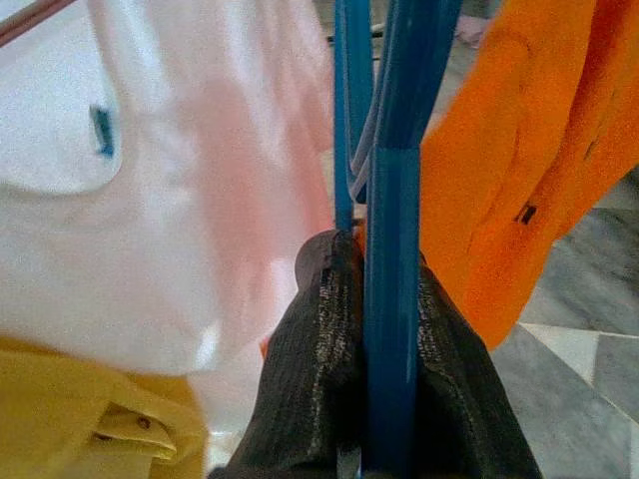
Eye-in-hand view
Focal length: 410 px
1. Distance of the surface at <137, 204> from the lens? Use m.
approximately 0.260m
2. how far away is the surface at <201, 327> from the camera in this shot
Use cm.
approximately 31.6cm
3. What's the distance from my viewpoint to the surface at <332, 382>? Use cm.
approximately 5.6cm
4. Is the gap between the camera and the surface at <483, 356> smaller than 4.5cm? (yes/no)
no
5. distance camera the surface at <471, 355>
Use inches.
approximately 2.5in
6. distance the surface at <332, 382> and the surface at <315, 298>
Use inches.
approximately 0.6in
